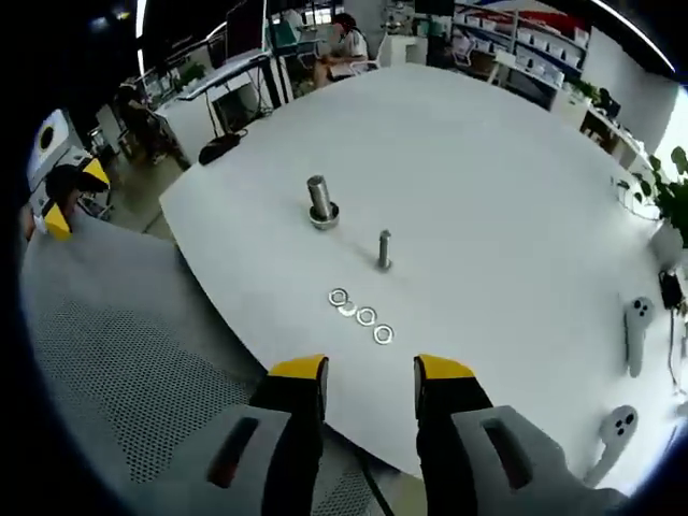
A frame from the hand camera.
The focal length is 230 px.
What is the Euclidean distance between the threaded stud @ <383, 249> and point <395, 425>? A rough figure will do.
0.16 m
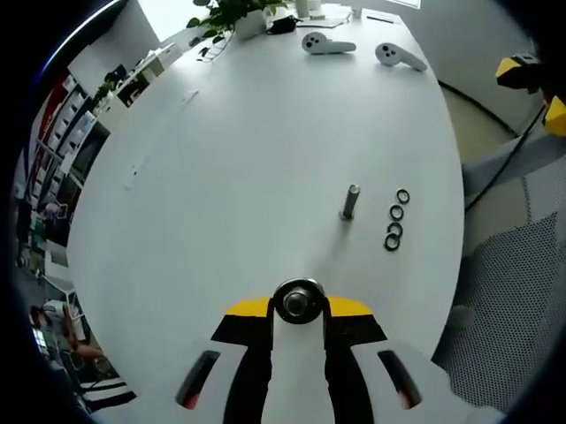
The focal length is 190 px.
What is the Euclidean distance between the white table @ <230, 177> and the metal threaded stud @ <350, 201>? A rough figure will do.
0.16 m
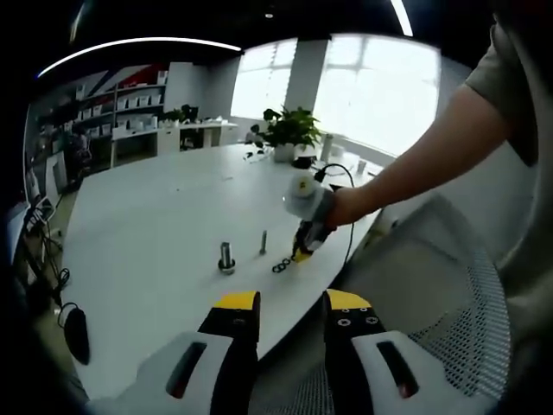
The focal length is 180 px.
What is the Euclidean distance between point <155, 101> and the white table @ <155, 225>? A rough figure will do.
5.36 m
